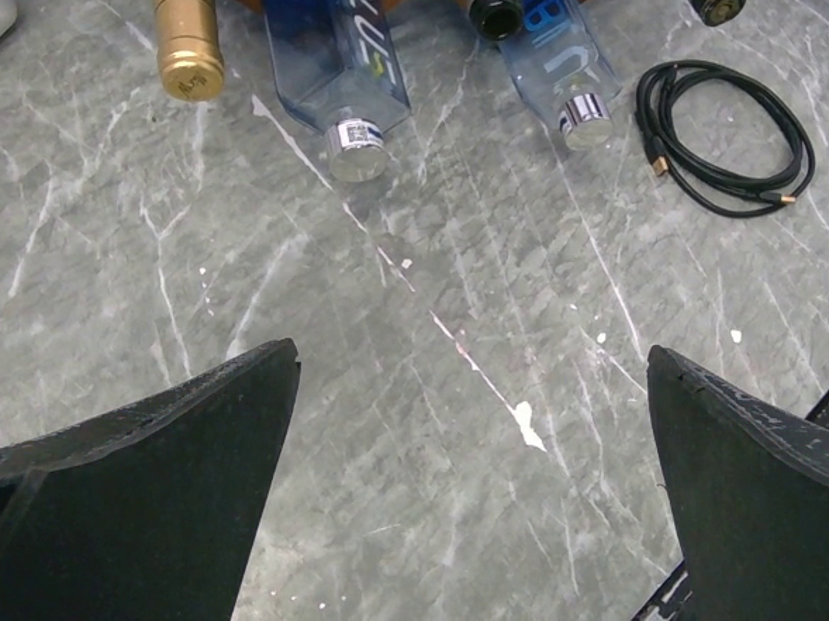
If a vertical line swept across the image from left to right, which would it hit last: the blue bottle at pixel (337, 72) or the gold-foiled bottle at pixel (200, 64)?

The blue bottle.

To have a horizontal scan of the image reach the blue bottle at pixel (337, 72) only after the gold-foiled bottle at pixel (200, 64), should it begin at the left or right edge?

Left.

